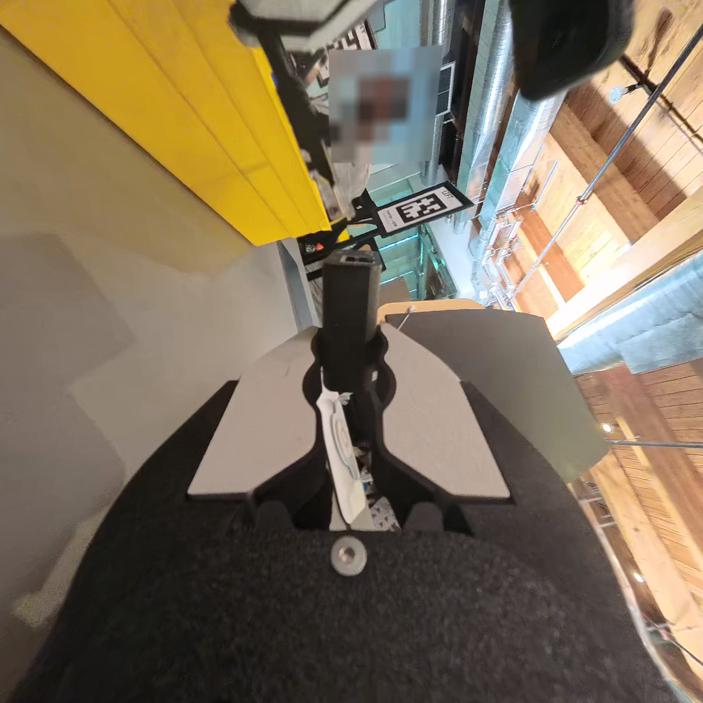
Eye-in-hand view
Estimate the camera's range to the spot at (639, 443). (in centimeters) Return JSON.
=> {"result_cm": 288.9}
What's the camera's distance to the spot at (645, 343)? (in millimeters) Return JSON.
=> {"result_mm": 2145}
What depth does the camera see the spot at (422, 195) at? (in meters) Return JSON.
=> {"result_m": 1.113}
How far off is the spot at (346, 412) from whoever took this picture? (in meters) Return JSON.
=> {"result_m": 1.761}
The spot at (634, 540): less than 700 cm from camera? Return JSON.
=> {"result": true}
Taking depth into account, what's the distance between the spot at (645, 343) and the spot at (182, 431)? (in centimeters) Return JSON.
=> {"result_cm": 300.7}
